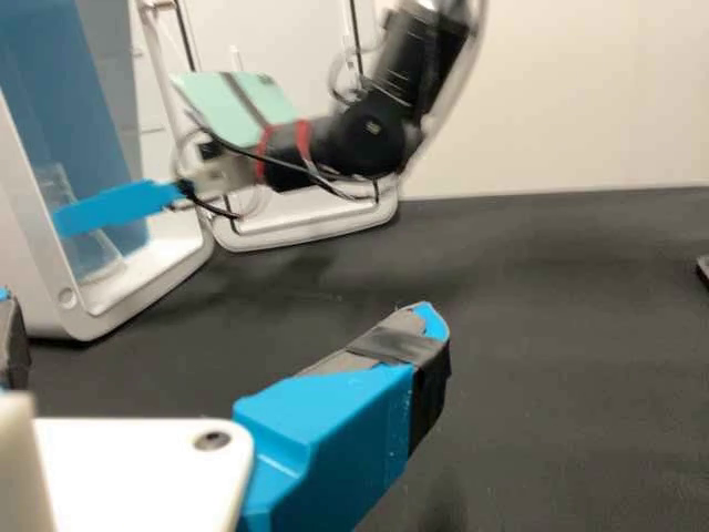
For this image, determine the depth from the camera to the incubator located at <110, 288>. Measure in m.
0.57 metres
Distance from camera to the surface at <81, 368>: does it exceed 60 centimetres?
no
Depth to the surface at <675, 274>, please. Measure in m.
0.47 metres
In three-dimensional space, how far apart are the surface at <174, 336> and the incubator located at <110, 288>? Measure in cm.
13 centimetres
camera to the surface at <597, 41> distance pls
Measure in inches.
27 inches
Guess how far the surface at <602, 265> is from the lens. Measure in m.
0.50 metres
